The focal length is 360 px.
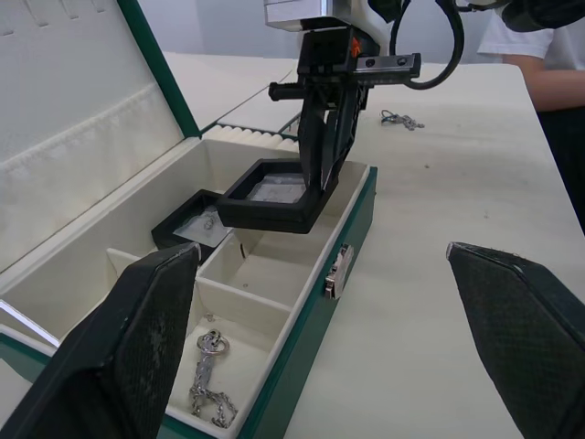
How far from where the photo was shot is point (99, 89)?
273 mm

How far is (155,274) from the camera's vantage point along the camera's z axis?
72 millimetres

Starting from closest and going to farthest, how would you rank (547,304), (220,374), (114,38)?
(547,304) → (220,374) → (114,38)

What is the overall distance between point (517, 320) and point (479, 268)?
16 millimetres

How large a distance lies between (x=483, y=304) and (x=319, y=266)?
0.401ft

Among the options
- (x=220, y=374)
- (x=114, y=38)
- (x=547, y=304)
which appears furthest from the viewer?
(x=114, y=38)

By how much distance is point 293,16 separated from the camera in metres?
0.198

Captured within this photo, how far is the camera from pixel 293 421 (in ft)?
0.633

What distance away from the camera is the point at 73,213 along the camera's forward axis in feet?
0.839

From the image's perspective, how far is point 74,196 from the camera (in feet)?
0.841

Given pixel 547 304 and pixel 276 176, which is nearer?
pixel 547 304

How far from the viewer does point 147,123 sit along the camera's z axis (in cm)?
31.2

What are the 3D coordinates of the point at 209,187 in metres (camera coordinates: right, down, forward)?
(-0.080, -0.029, 0.348)

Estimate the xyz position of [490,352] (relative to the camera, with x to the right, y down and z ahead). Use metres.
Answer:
(0.045, 0.031, 0.080)

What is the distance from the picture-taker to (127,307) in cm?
6.3

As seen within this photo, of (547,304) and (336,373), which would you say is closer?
(547,304)

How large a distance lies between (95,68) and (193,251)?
249 millimetres

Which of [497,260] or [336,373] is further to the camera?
[336,373]

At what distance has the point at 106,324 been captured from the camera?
2.36 inches

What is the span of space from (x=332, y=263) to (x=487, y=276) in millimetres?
129

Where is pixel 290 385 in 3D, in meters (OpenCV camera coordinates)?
(-0.001, 0.083, 0.177)

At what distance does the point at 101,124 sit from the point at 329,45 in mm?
182

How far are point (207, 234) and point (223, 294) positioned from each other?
8.9cm
